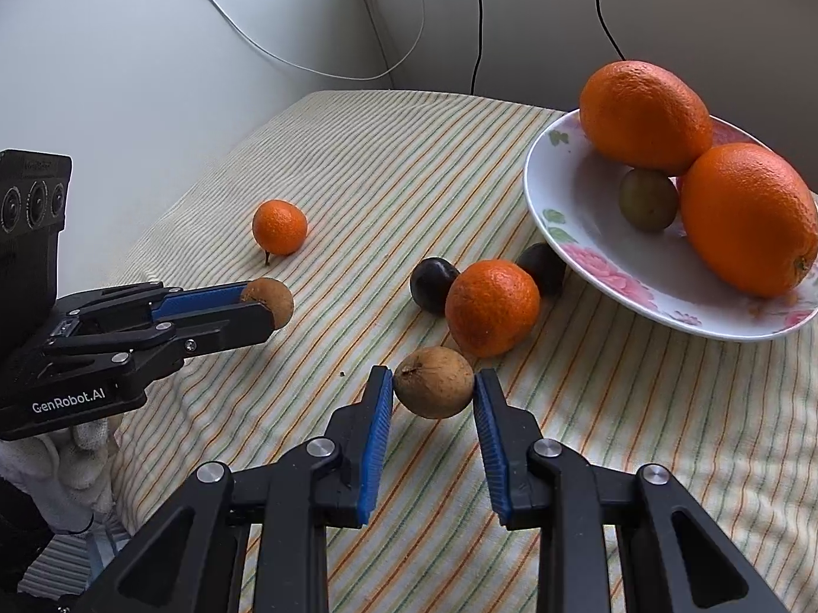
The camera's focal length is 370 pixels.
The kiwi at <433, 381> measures 26 mm across.
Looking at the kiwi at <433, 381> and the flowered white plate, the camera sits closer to the kiwi.
